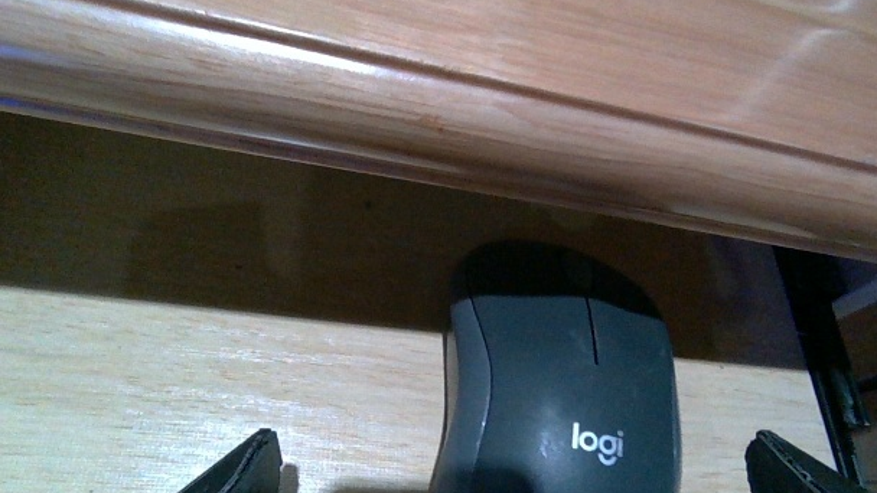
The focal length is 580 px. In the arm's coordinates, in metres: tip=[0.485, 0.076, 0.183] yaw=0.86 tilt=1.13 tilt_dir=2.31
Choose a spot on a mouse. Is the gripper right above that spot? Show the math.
Mouse: pixel (556, 449)
Spot straight below the gripper: (483, 479)
Gap right in the picture ≈ 0.015 m
Gap up in the picture ≈ 0.006 m
Picture right, in the arm's axes = (cos(yaw), sin(yaw)) = (cos(0.86), sin(0.86)) = (0.652, 0.758)
Picture up, in the arm's axes = (-sin(yaw), cos(yaw)) = (-0.758, 0.652)
Move = gap right · picture right + gap up · picture up = 0.015 · (0.652, 0.758) + 0.006 · (-0.758, 0.652) = (0.005, 0.015) m
New position = tip + move = (0.485, 0.076) + (0.005, 0.015) = (0.490, 0.091) m
Distance to move = √(0.005² + 0.015²) = 0.016 m
Lined up (within 0.02 m)? 0.016 < 0.02, so yes
